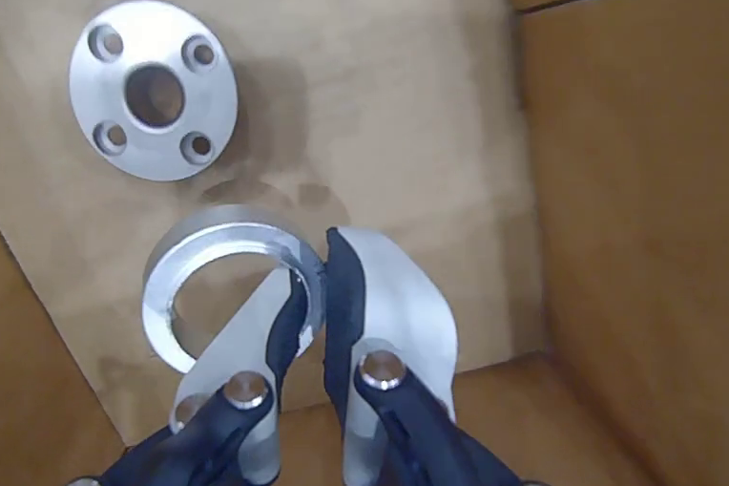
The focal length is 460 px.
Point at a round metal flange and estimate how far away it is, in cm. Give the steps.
Location: (152, 76)
Endpoints: (153, 0), (153, 179)
Apparent span = 179 - 0 = 179 px
Physical span ≈ 5.5 cm
Distance from the camera = focal length * physical span / apparent span = 460 * 5.5 / 179 = 14.1 cm
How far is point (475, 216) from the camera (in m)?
0.18
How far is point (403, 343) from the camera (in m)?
0.10
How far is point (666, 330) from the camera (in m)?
0.12
